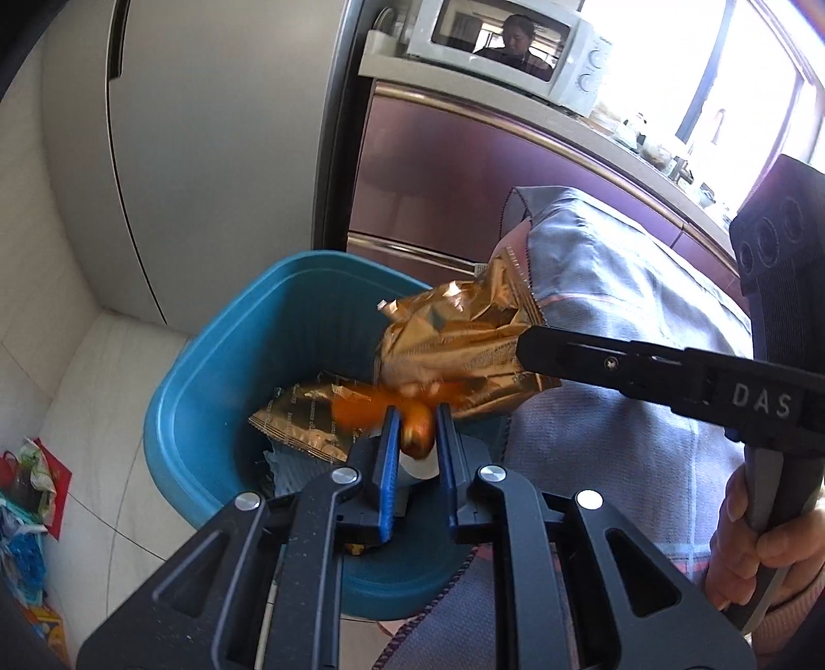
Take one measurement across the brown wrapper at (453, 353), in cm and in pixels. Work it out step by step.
Real size ≈ 7.5 cm
Edge pixels: (381, 385), (541, 315)
Size in the image = √((541 - 381)² + (385 - 315)²) = 175 px
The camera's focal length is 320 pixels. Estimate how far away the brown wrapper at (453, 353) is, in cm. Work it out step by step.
Distance = focal length × real size / size in the image = 320 × 7.5 / 175 = 13.7 cm
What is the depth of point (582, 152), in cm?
45.0
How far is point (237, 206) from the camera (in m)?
0.487
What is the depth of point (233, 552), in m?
0.047
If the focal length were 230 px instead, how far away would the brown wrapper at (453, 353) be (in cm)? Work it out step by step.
Distance = focal length × real size / size in the image = 230 × 7.5 / 175 = 9.9 cm
